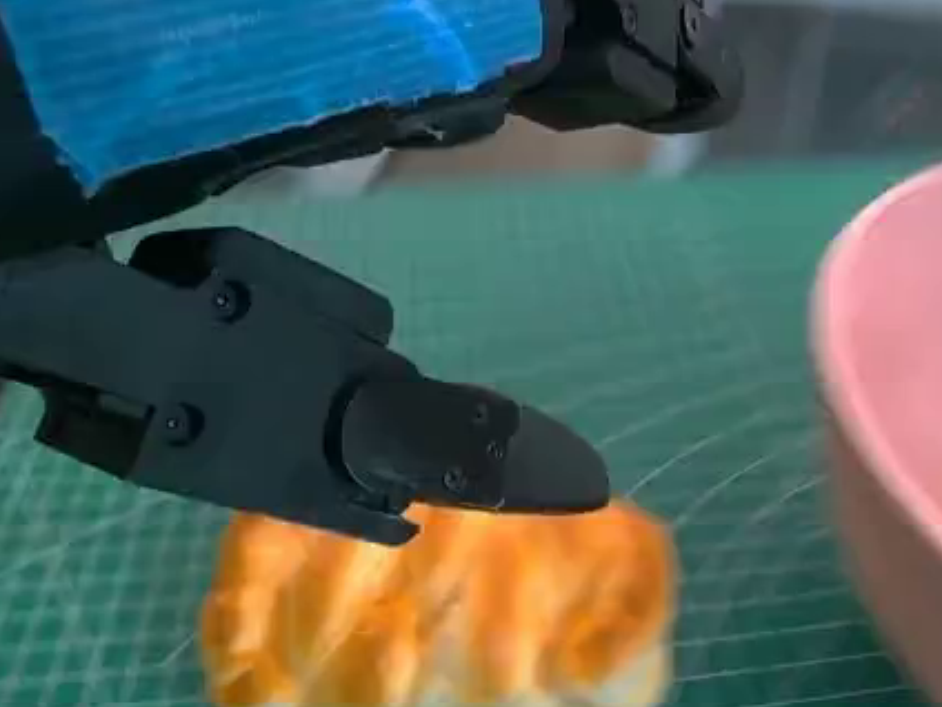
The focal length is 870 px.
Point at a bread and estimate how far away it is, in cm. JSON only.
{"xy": [505, 634], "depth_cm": 19.4}
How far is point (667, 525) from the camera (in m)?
0.27
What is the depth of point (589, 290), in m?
0.36
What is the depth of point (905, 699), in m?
0.23
